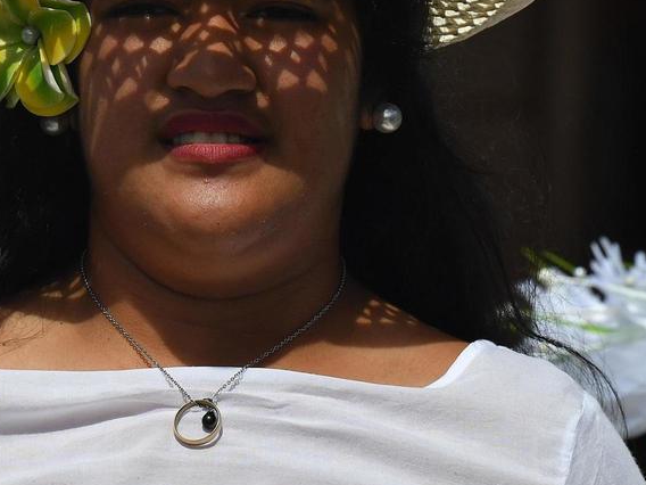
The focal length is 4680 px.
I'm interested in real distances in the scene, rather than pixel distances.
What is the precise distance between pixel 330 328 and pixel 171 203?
29 centimetres

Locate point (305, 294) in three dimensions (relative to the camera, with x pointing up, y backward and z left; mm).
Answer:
(-45, -4100, 15)

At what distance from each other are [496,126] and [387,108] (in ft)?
2.29

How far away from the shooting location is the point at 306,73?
393 centimetres

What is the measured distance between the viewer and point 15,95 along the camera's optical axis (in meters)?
4.04

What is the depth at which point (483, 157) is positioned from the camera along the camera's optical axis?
15.5 ft

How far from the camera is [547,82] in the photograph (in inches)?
560

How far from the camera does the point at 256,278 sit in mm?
3970

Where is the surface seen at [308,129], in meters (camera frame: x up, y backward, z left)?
(0.09, -3.91, 0.01)

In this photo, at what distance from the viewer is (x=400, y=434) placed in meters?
3.83

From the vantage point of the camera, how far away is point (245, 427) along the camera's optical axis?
3837 mm

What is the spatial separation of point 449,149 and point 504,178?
268 mm

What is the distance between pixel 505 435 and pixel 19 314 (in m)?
0.48

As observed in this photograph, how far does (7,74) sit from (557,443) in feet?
1.89

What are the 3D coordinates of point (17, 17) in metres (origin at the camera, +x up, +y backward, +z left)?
(0.19, -4.02, 0.26)

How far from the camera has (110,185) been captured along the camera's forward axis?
396 cm

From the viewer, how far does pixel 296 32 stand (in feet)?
13.0

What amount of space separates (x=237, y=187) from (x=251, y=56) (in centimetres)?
12
